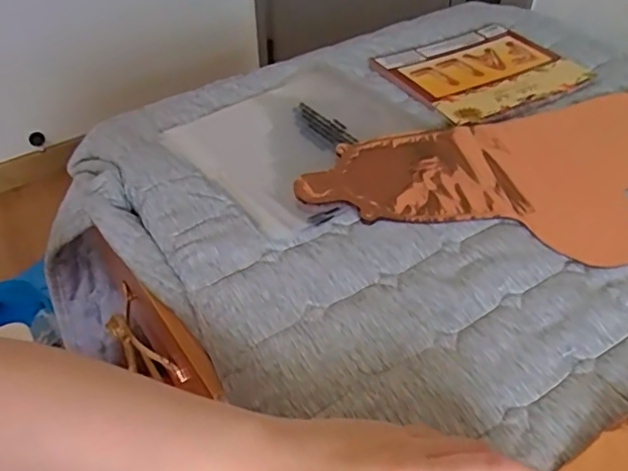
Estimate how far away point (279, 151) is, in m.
0.558
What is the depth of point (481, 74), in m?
0.652
